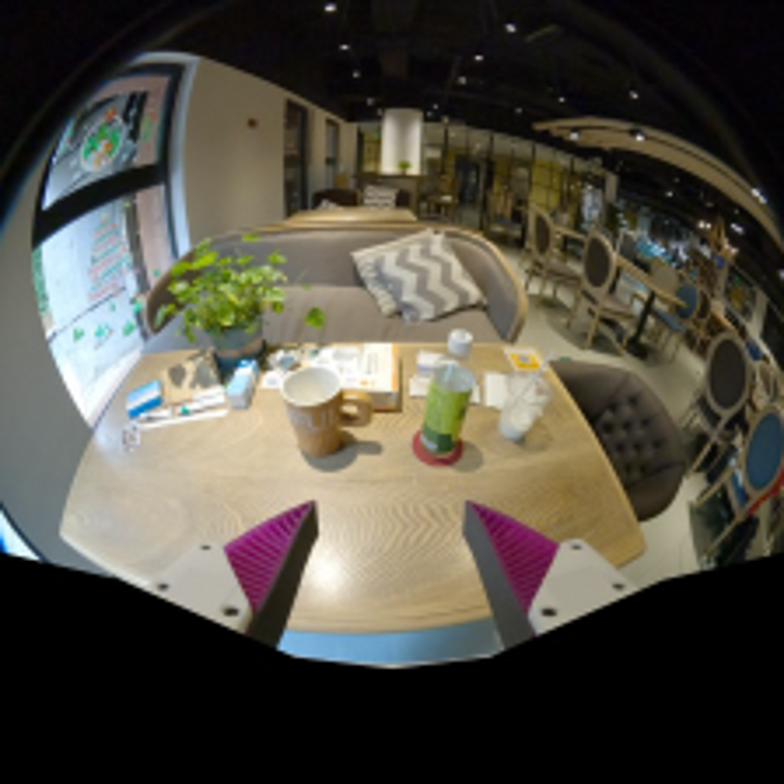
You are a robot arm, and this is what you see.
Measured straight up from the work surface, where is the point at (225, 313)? 6.2 in
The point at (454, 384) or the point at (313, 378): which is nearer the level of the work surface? the point at (313, 378)
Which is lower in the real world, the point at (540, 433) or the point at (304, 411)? the point at (540, 433)
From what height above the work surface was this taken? 16.2 in
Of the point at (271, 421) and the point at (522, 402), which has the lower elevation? the point at (271, 421)
